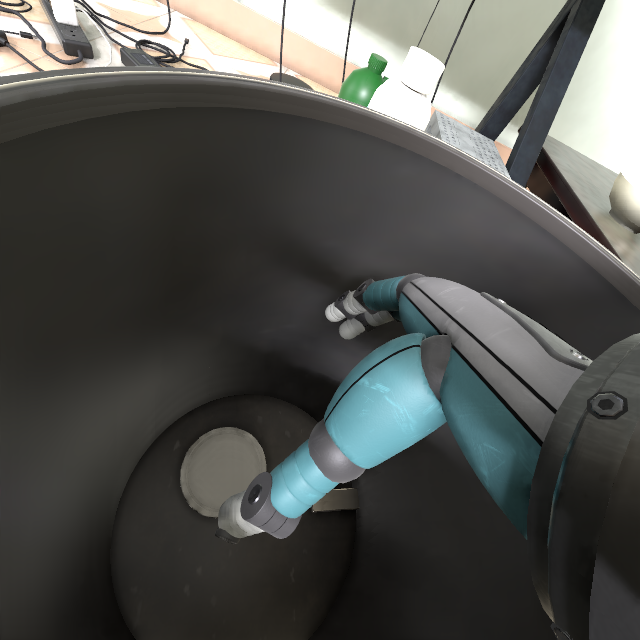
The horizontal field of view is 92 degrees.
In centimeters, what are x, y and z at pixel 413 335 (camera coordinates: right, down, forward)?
(2.5, 0.4, 8.1)

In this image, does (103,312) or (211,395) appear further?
(211,395)

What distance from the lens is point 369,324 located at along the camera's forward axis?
0.183 m

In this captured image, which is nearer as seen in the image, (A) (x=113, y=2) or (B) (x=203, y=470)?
(B) (x=203, y=470)

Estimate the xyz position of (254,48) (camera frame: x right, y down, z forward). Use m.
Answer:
(-0.228, -0.946, 1.078)

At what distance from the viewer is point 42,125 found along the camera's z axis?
6.8 centimetres

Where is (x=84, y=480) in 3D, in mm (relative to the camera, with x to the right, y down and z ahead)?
(-134, 91, 176)

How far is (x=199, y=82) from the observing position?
3.64 inches

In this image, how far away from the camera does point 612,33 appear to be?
92.4cm

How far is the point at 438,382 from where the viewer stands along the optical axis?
7.3 cm

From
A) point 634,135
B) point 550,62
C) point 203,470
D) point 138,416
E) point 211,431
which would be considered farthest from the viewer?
point 634,135

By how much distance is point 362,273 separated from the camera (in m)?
0.205

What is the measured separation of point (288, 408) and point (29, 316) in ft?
1.028

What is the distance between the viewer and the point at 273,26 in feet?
3.366

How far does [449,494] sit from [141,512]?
26.4 cm

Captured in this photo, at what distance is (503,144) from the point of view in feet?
3.886

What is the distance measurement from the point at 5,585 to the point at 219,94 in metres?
0.173

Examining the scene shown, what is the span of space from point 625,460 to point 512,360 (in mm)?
29

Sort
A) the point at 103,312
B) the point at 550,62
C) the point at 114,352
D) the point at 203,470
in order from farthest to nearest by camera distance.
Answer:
the point at 550,62 > the point at 203,470 > the point at 114,352 > the point at 103,312

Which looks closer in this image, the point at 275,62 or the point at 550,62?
the point at 550,62

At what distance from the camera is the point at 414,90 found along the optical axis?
547 mm

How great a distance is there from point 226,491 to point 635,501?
33.9 cm

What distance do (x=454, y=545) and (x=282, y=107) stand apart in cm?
26.7
